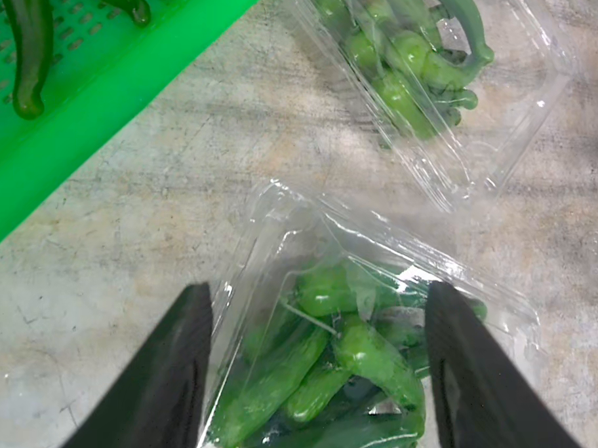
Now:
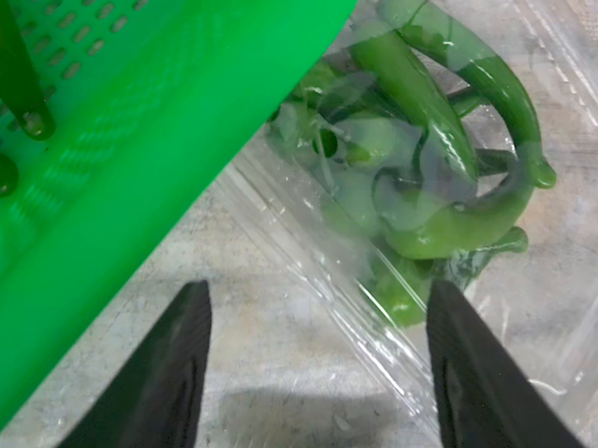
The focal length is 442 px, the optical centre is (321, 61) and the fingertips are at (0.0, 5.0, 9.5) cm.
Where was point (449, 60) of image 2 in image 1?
out of view
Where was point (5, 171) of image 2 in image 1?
[144, 10]
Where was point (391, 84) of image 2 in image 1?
out of view
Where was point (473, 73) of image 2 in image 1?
out of view
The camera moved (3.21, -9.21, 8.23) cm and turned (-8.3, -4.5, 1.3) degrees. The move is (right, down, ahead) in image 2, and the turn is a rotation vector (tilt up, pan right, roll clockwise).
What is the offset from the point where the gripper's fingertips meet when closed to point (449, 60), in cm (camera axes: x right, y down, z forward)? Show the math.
Same point in image 1: out of view, so can't triangulate
Estimated depth ≈ 16.4 cm
Right of the camera = (x − centre x) × depth / focal length = (449 − 321) × 16.4 / 442 = 4.7 cm
Down from the camera = (y − centre y) × depth / focal length = (60 − 61) × 16.4 / 442 = 0.0 cm
From the fingertips = (right, down, depth) − fingertips = (4.7, 0.0, 16.4) − (0.0, 5.0, 9.5) = (4.7, -5.0, 6.9) cm
Would closing now pinch that exact spot? no
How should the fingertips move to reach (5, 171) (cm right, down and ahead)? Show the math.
Same point in image 1: (144, 10)
Lens distortion: small
With the camera's turn undone = (144, 10) rotated by (8.3, 4.5, -1.3) degrees = (177, -50)
Disparity in y = -50 − 171 = -221 px
Pixels from centre = -50 − 61 = -111 px
Depth = (focal length × move down − pixels from centre × move ahead) / disparity = (442 × (-9.21) − (-111) × 8.23) / (-221) = (-4070.82 − (-913.53)) / (-221) = -3157.29 / (-221) = 14.3 cm
Right of the camera ≈ -10.3 cm
Down from the camera ≈ 3.4 cm
From the fingertips = (right, down, depth) − fingertips = (-10.3, 3.4, 14.3) − (0.0, 5.0, 9.5) = (-10.3, -1.6, 4.8) cm
Would closing now pinch that exact spot? no
